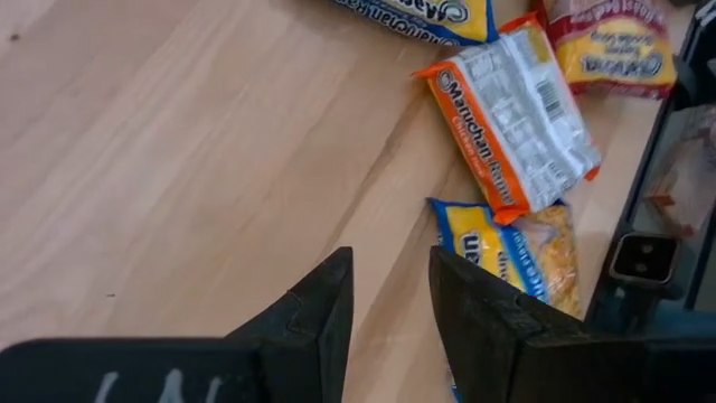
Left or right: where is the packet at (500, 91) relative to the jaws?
right
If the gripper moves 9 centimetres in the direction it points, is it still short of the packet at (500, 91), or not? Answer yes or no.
yes
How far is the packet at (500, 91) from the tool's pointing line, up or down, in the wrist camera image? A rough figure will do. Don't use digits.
up by four centimetres
